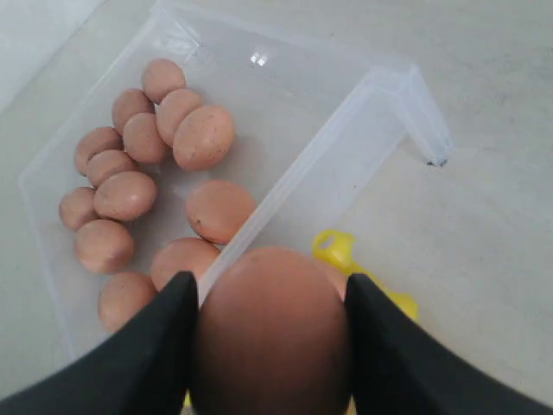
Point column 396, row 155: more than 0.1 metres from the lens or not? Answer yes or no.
yes

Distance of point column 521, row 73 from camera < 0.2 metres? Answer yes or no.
no

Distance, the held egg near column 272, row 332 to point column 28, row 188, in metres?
Somewhere around 0.411 metres.

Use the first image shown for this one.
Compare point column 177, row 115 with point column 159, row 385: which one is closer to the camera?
Point column 159, row 385 sits closer.

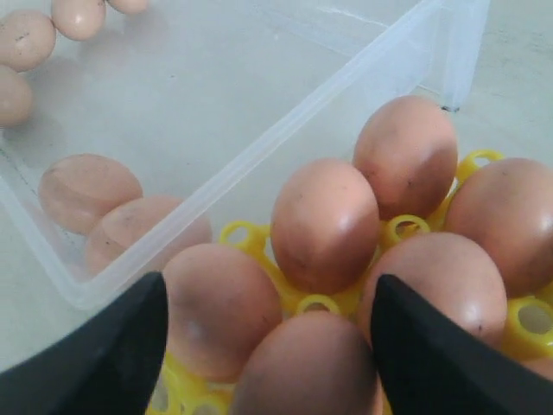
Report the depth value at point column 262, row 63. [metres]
Maybe 0.329 metres.

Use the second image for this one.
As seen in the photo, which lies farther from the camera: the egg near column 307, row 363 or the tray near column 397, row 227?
The tray is further.

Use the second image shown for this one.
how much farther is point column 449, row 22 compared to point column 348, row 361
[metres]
Around 0.126 metres, I think.

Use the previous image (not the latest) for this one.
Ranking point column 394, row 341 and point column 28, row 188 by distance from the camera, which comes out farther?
Point column 28, row 188 is further away.

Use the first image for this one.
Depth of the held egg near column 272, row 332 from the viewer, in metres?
Roughly 0.088 metres from the viewpoint.

